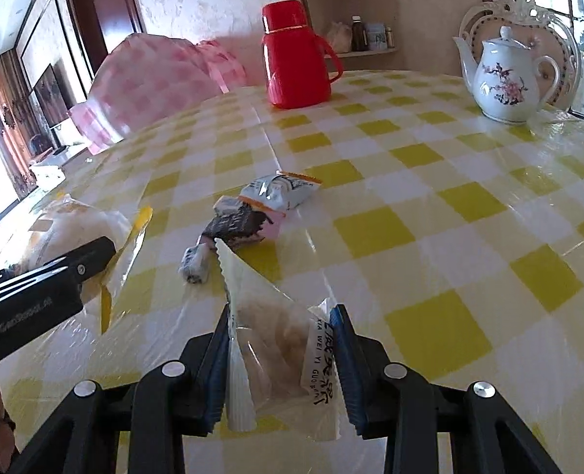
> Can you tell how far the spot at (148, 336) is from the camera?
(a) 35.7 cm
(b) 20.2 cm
b
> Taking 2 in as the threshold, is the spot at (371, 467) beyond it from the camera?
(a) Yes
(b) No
a
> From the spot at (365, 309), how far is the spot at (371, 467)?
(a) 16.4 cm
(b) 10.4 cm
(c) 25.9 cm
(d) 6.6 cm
b
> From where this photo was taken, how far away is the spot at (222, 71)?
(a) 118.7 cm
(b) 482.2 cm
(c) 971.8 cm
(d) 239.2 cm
a
